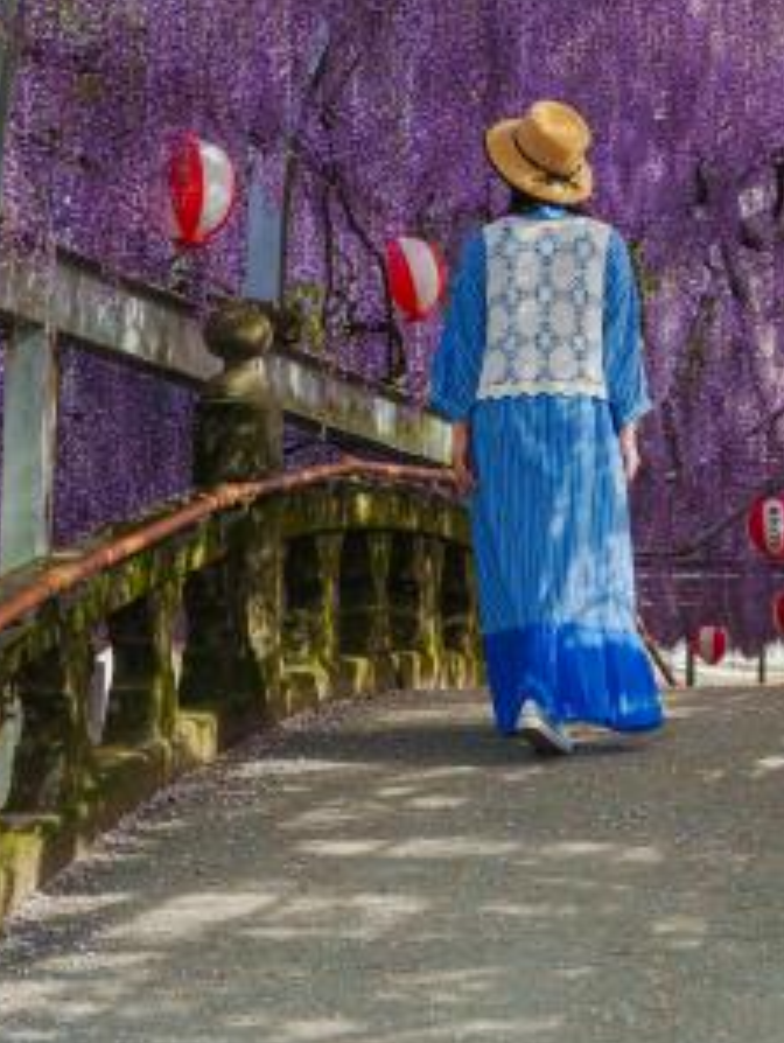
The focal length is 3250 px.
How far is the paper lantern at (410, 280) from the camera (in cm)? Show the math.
Opposite edges: (414, 236), (414, 325)
Actual size ≈ 36.3 cm
Apparent size = 325 − 236 = 89 px
Distance from the camera = focal length × actual size ÷ apparent size = 3250 × 36.3 ÷ 89 = 1325.6 cm
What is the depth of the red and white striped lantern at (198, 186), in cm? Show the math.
Opposite edges: (196, 137), (196, 248)
Actual size ≈ 35.9 cm
Apparent size = 248 − 137 = 111 px
Distance from the camera = focal length × actual size ÷ apparent size = 3250 × 35.9 ÷ 111 = 1051.1 cm
